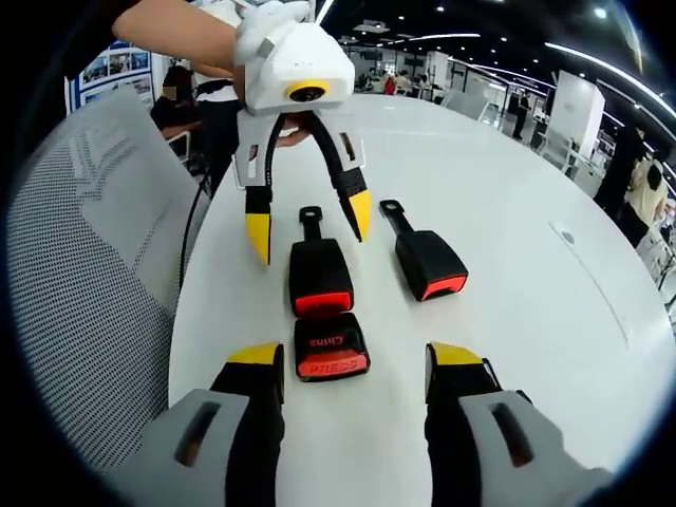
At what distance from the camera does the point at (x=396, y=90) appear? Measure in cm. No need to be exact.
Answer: about 347 centimetres
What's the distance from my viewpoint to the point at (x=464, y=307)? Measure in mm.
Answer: about 190 millimetres
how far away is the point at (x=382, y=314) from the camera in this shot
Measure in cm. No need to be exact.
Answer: about 19 centimetres
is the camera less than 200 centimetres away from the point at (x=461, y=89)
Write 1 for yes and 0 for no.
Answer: 0
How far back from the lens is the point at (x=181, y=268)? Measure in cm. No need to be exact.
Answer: about 21 centimetres
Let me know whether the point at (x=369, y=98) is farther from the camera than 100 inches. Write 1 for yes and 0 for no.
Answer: 0
